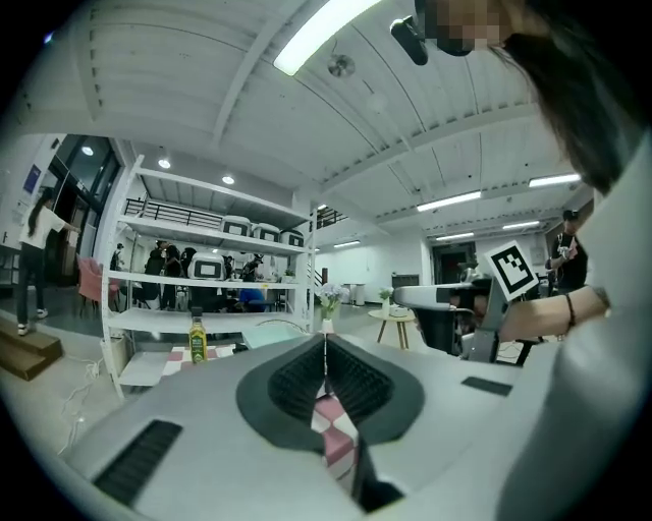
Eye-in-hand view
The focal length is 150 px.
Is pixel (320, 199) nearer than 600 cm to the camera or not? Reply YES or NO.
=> YES
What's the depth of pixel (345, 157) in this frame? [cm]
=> 208.6 cm
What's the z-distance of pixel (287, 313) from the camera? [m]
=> 1.989 m
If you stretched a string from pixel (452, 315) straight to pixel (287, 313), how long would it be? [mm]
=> 2061 mm
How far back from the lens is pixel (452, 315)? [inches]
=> 6.2 in
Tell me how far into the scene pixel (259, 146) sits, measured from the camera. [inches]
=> 71.3 in
